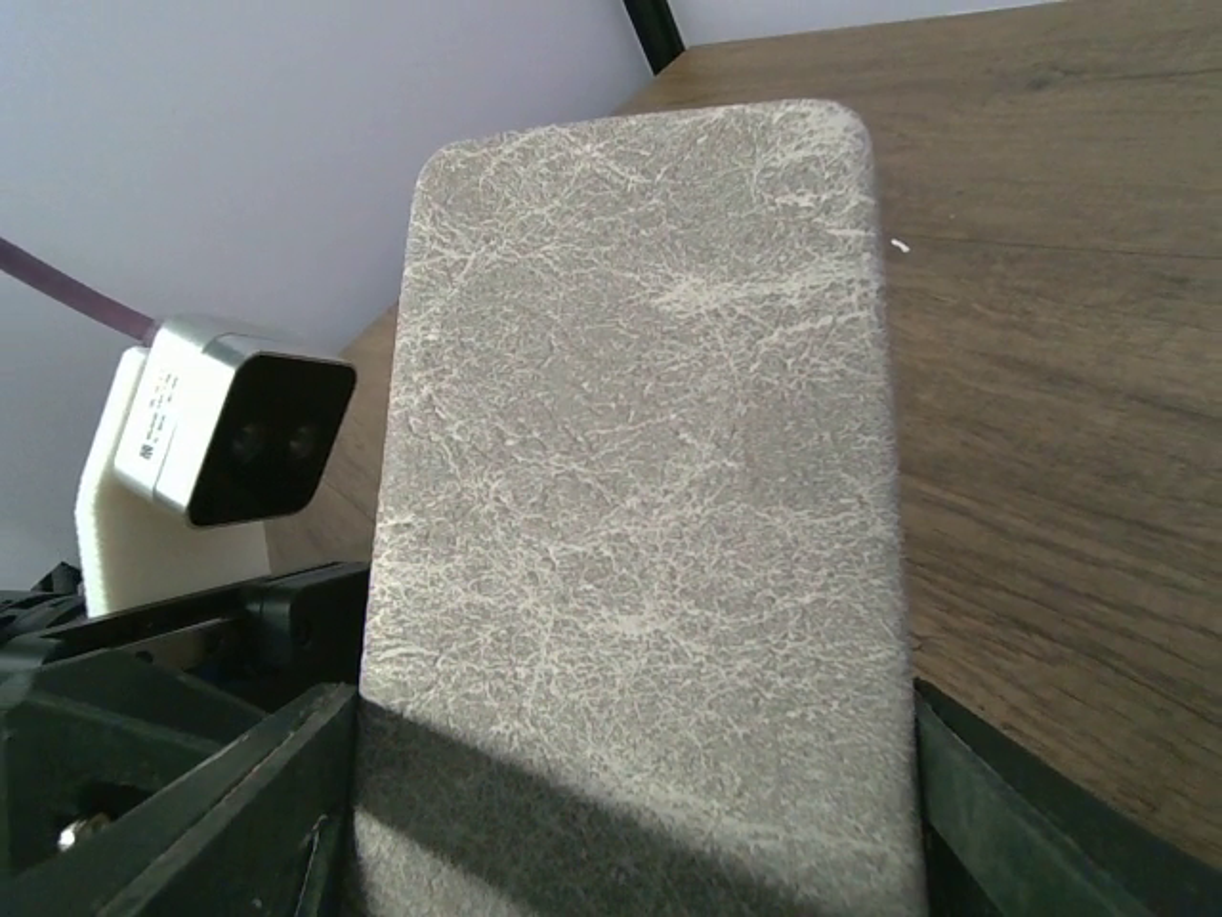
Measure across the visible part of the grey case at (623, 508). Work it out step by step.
Physical size: about 6.4 cm
Edge pixels: (380, 508), (896, 508)
Size in the image = 896 - 380 = 516 px
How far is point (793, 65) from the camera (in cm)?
58.3
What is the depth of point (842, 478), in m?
0.087
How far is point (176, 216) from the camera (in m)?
0.555
